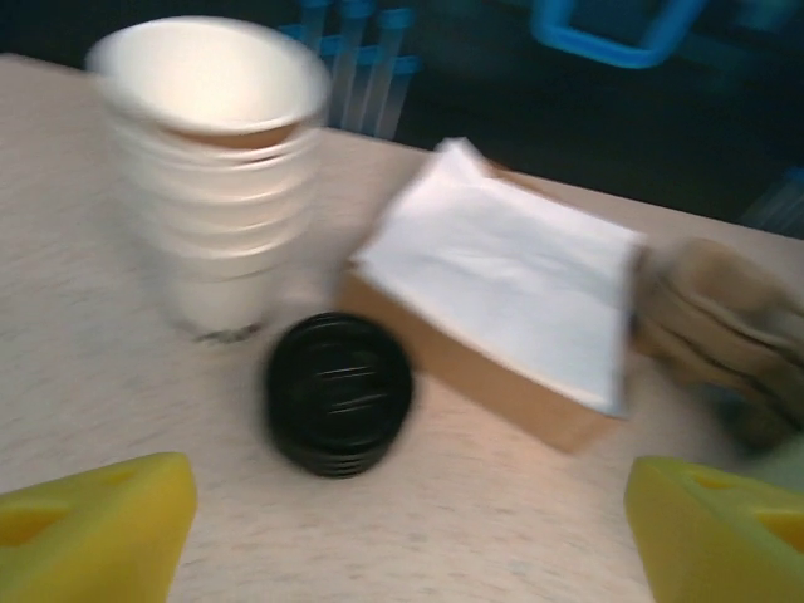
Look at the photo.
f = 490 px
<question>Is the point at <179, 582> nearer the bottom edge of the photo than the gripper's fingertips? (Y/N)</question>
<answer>Y.</answer>
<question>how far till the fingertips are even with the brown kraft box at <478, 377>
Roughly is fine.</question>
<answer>8 inches.</answer>
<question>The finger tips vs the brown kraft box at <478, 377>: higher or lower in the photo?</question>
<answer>Lower.</answer>
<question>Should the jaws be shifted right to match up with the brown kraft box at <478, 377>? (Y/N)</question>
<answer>Y.</answer>
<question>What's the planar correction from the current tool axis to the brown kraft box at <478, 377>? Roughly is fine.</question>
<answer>Right: 2 inches and down: 5 inches.</answer>
